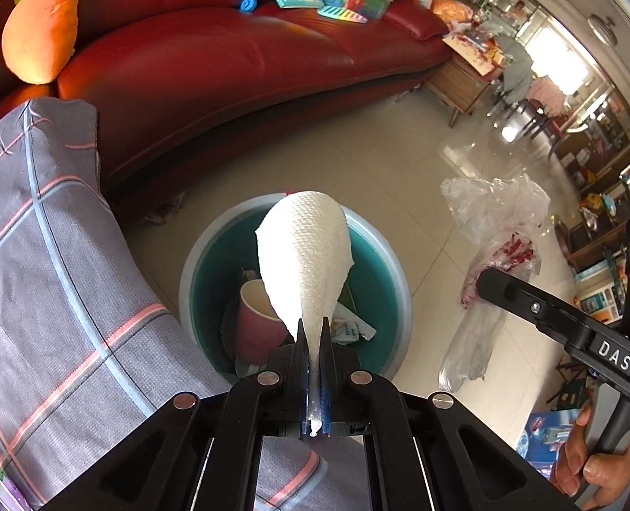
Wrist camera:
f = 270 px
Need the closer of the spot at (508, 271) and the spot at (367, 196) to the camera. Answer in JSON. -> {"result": "spot at (508, 271)"}
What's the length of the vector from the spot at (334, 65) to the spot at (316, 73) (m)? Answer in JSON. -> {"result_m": 0.081}
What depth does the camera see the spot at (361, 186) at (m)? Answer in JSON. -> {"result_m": 0.937}
